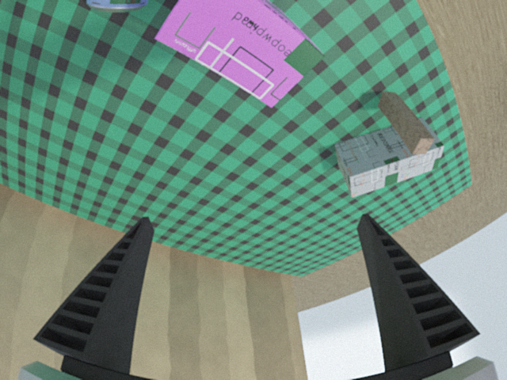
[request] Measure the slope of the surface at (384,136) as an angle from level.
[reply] About 90 deg.
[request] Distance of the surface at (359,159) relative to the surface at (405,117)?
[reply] About 3.5 inches.
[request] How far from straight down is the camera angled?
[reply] About 52 deg.
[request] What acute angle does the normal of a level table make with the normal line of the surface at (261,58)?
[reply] About 0 deg.
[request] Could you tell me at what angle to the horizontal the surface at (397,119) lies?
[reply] About 90 deg.
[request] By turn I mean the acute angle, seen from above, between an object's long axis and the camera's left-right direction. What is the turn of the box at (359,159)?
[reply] About 21 deg.
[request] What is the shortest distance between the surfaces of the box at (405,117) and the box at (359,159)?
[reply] About 1.4 inches.
